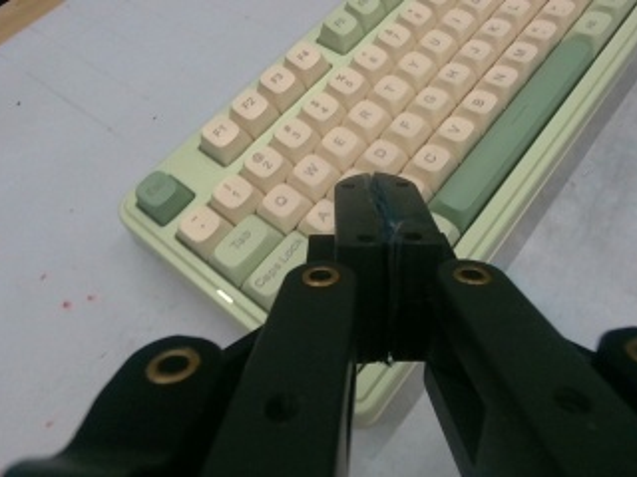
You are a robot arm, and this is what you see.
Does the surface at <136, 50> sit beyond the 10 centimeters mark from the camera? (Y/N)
Y

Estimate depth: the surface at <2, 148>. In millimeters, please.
About 279 millimeters.

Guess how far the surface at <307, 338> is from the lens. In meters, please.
It's roughly 0.064 meters from the lens.

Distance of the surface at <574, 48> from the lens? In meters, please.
I'd say 0.193 meters.

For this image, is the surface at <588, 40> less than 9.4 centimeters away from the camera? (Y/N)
N

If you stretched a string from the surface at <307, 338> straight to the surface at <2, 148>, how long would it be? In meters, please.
Looks like 0.296 meters.

